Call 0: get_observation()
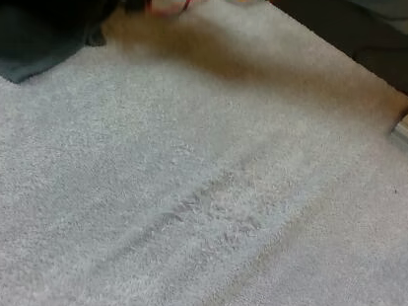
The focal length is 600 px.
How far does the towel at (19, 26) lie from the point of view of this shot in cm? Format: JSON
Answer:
{"estimate_cm": 49.6}
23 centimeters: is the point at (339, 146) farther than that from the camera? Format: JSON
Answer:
{"estimate": true}
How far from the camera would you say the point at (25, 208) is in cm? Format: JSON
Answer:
{"estimate_cm": 39.1}
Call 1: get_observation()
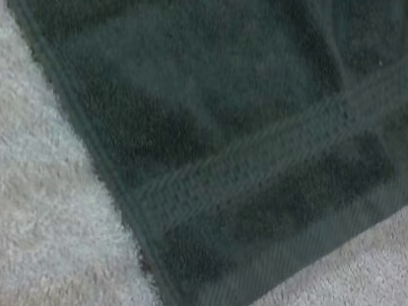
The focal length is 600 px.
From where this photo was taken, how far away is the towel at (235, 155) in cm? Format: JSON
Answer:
{"estimate_cm": 28.3}
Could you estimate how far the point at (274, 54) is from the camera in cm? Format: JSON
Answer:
{"estimate_cm": 30.4}
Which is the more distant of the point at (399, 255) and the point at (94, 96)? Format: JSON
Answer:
{"estimate": "point at (399, 255)"}
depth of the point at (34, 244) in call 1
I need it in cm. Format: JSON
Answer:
{"estimate_cm": 23.9}
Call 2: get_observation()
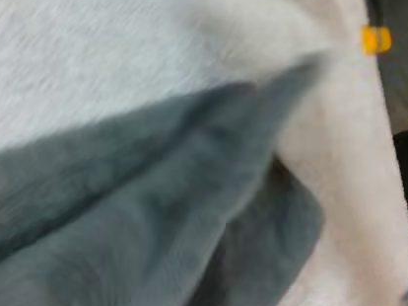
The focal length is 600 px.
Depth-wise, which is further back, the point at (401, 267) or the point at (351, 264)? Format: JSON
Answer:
{"estimate": "point at (401, 267)"}
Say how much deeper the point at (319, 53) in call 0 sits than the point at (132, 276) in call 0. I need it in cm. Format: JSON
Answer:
{"estimate_cm": 23.6}
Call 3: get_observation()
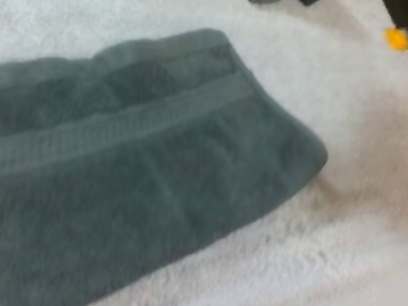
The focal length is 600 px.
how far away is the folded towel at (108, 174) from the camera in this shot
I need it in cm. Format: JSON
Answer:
{"estimate_cm": 34.9}
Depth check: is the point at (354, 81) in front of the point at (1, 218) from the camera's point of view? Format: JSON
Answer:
{"estimate": false}
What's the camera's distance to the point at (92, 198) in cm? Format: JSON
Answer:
{"estimate_cm": 33.6}
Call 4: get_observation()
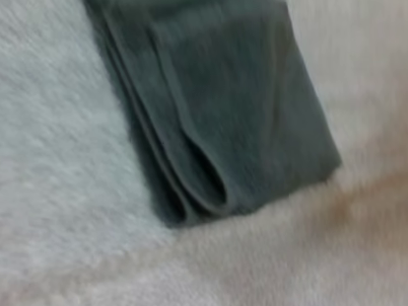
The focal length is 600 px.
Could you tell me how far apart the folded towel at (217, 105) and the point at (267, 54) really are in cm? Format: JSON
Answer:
{"estimate_cm": 6.1}
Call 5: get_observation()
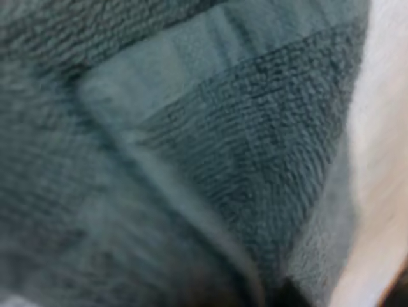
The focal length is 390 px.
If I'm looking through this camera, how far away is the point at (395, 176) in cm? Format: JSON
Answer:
{"estimate_cm": 24.7}
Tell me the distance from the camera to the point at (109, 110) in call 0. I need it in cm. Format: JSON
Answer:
{"estimate_cm": 47.0}
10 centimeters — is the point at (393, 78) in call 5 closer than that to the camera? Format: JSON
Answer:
{"estimate": false}
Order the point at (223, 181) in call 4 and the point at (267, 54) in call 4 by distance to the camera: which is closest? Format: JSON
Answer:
{"estimate": "point at (223, 181) in call 4"}
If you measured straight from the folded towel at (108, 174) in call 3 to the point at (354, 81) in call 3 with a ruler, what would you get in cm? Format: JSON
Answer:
{"estimate_cm": 28.8}
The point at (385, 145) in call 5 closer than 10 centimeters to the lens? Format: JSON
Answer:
{"estimate": false}
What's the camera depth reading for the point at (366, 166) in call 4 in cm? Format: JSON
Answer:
{"estimate_cm": 42.6}
